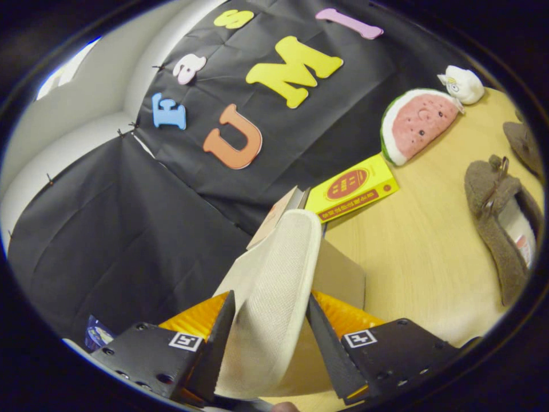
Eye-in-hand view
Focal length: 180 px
Is it the case that the surface at [146, 145] lies farther from the camera than the surface at [326, 109]? -> Yes.
From the camera, how far is the surface at [379, 135] in centimeters? Just the number. -> 61.1
Say the depth of the surface at [133, 195]. I need it in centimeters. Just the number. -> 87.2
the surface at [350, 317] further from lens than the surface at [402, 276] -> No.
Distance from camera to the surface at [420, 157]: does it exceed 20 cm? -> Yes.
